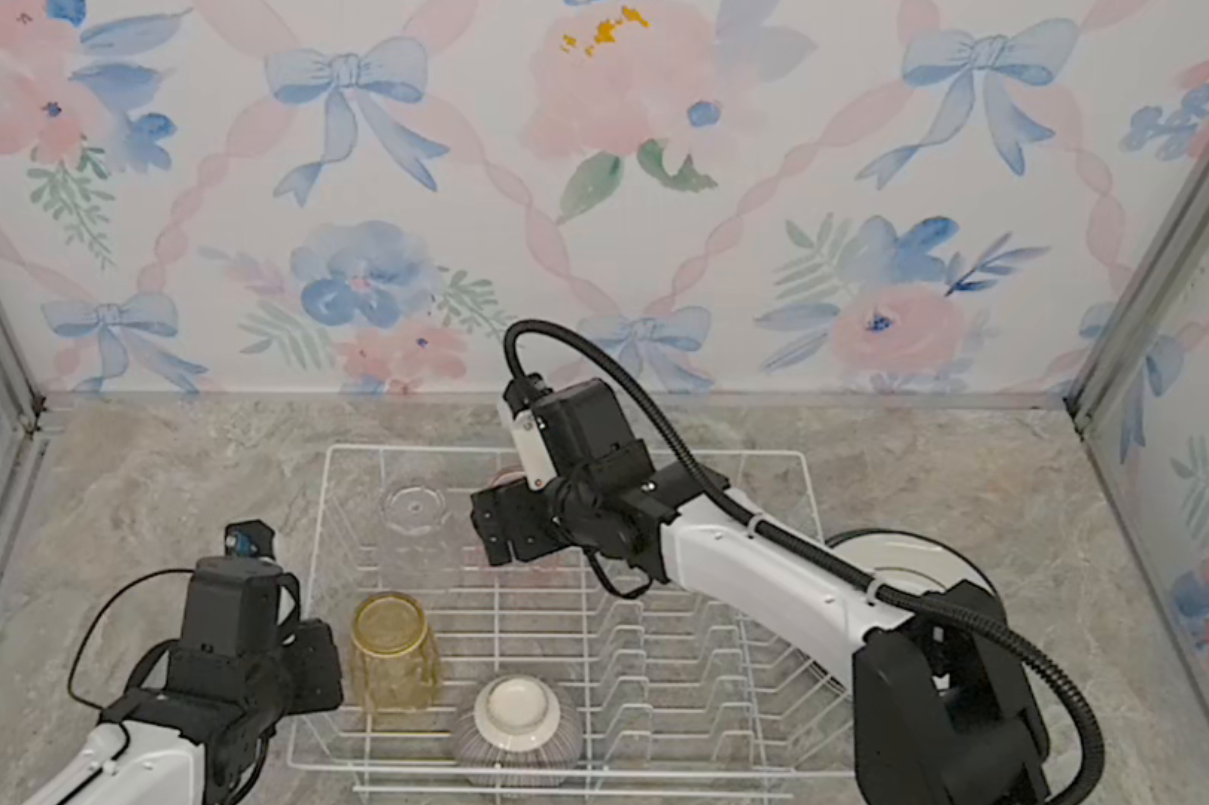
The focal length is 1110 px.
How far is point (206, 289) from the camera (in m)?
1.149
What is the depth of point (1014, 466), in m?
1.178
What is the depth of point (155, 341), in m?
1.203
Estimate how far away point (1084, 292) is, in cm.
115.6
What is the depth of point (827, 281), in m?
1.151
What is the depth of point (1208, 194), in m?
1.026
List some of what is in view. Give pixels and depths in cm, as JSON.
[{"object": "yellow glass cup", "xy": [396, 670], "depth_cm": 92.2}, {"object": "clear glass cup", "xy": [411, 497], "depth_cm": 100.6}]
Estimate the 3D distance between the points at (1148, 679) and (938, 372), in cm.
40.0
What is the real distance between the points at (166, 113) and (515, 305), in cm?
38.8
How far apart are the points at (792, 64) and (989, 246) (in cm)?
30.8
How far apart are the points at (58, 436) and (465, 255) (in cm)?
48.4
